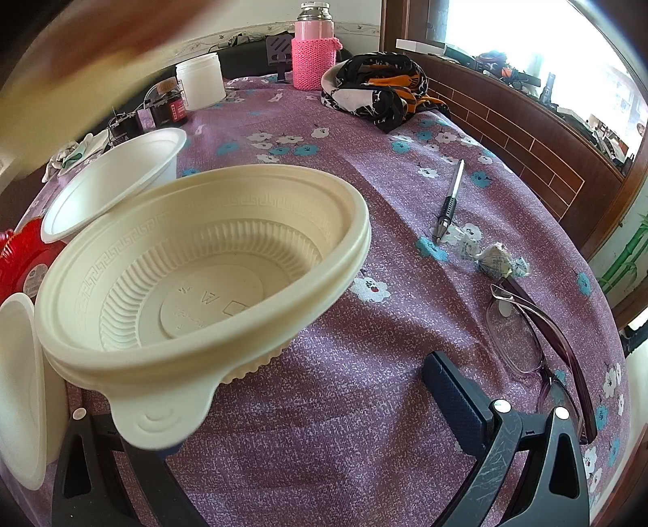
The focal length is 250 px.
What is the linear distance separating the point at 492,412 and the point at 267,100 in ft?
1.454

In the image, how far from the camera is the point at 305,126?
25.2cm

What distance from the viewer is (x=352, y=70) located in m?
0.258

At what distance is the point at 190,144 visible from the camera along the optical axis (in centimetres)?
24.0

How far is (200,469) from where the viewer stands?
80 millimetres

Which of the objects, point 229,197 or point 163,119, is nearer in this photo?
point 229,197

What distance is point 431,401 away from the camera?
9.9cm

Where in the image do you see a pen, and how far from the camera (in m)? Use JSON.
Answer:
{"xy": [450, 203], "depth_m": 0.172}

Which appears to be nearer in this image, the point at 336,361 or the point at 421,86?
the point at 336,361

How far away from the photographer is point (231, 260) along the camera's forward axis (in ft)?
0.445

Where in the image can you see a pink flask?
[314, 53]

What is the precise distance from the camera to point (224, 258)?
136 mm

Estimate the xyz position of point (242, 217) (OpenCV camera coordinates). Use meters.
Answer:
(-0.045, -0.036, 0.137)

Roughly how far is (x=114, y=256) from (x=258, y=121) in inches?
9.89

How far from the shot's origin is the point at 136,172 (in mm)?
183

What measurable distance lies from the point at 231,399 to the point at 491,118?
1.000m

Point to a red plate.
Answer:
(20, 260)

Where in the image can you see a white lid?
[16,385]

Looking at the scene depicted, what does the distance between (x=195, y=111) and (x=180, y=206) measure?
1.159ft

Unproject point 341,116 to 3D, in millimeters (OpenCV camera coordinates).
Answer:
(28, -208, 268)

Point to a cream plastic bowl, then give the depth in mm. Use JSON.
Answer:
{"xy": [195, 276], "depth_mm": 128}

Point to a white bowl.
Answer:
(109, 183)

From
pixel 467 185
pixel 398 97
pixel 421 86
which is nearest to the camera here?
pixel 467 185
